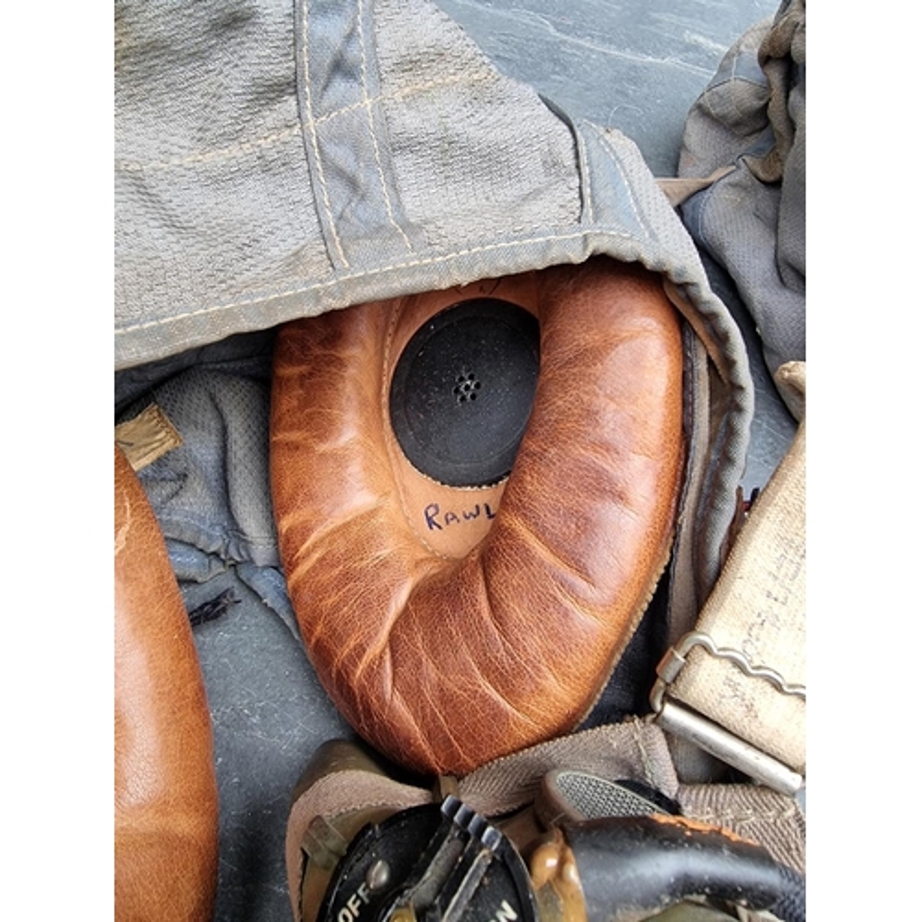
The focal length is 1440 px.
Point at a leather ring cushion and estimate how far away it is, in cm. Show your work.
Position in the image: (482, 576)
Opposite edges: (375, 745), (600, 259)
Size in the image = sqrt((600 - 375)**2 + (745 - 259)**2) = 536 px
True size ~ 12.1 cm
Distance = focal length * true size / size in the image = 1440 * 12.1 / 536 = 32.5 cm
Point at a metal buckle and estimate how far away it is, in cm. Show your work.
Position in the image: (714, 731)
Opposite edges: (664, 655), (795, 793)
Size in the image = sqrt((795 - 664)**2 + (793 - 655)**2) = 190 px
True size ~ 4.1 cm
Distance = focal length * true size / size in the image = 1440 * 4.1 / 190 = 31.1 cm
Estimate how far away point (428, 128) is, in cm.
31.6
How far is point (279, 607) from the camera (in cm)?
38.6
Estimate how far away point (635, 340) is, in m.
0.318
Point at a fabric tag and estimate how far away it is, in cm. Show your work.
Position in the image: (146, 437)
Opposite edges: (122, 449), (172, 425)
Size in the image = sqrt((172 - 122)**2 + (449 - 425)**2) = 55 px
True size ~ 1.4 cm
Distance = focal length * true size / size in the image = 1440 * 1.4 / 55 = 36.7 cm
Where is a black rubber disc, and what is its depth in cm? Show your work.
Position in the image: (467, 391)
Opposite edges: (439, 482), (495, 299)
Size in the image = sqrt((495 - 439)**2 + (482 - 299)**2) = 191 px
True size ~ 4.8 cm
Distance = focal length * true size / size in the image = 1440 * 4.8 / 191 = 36.2 cm
